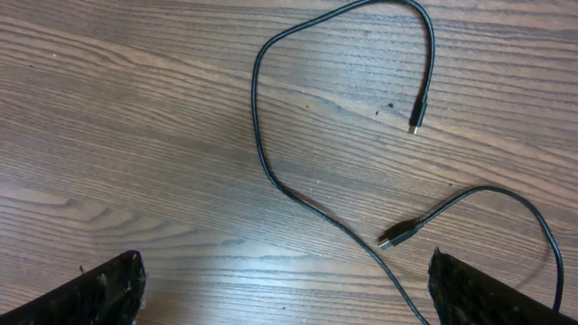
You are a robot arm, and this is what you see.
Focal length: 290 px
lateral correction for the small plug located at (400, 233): 11.2 centimetres right.
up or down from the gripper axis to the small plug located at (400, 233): Down.
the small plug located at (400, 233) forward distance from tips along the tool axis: 16.5 centimetres.
